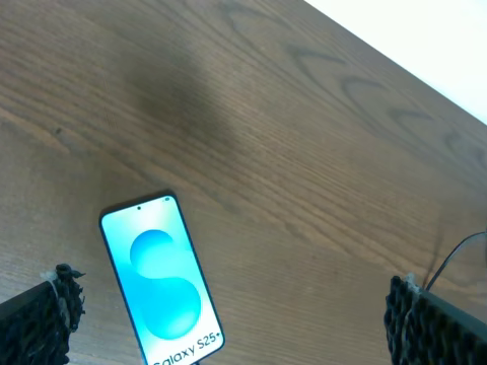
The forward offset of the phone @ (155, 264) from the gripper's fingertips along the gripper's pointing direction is 168 millimetres.
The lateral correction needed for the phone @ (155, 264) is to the left.
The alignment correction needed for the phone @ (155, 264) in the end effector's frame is 74 millimetres to the left and 128 millimetres down.
